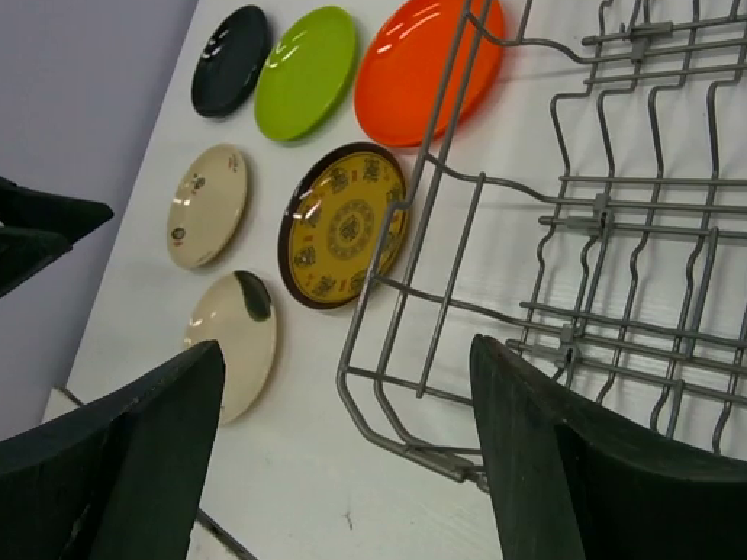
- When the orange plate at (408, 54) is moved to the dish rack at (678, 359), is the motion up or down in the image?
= down
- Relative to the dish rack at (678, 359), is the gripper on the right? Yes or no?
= no
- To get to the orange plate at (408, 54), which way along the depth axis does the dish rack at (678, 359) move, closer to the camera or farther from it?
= farther
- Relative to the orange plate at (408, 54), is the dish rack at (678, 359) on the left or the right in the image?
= right
